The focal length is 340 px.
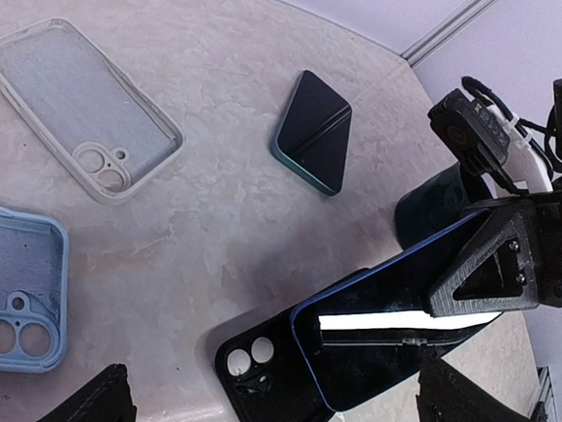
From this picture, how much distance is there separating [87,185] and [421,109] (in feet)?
1.790

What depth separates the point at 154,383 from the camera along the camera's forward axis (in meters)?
0.149

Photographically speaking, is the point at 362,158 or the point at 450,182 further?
the point at 362,158

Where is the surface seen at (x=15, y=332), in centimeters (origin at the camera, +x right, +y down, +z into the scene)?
(-12.2, 5.6, 11.8)

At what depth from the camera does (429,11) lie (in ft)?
1.846

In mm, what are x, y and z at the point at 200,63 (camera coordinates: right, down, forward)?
(-68, -125, 267)

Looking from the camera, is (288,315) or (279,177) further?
(279,177)

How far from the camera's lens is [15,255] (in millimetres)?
130

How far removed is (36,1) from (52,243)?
211mm

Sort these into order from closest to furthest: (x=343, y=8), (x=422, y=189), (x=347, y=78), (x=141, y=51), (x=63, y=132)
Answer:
(x=63, y=132) < (x=141, y=51) < (x=422, y=189) < (x=347, y=78) < (x=343, y=8)

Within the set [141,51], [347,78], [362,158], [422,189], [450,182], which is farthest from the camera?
[347,78]

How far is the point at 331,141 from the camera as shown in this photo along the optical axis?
313mm

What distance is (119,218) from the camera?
176 millimetres

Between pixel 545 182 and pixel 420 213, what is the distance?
0.458ft

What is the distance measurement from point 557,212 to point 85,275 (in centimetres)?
26.5

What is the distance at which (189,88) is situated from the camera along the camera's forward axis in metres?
0.248

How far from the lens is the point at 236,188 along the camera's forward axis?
0.768 feet

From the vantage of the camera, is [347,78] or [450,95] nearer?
[450,95]

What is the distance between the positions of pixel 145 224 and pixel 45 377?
0.101m

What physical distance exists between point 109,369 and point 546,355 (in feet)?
2.507

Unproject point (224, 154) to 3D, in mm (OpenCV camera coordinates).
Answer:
(-40, -40, 241)

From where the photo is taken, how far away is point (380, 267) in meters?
0.178

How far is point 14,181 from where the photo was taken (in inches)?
5.69
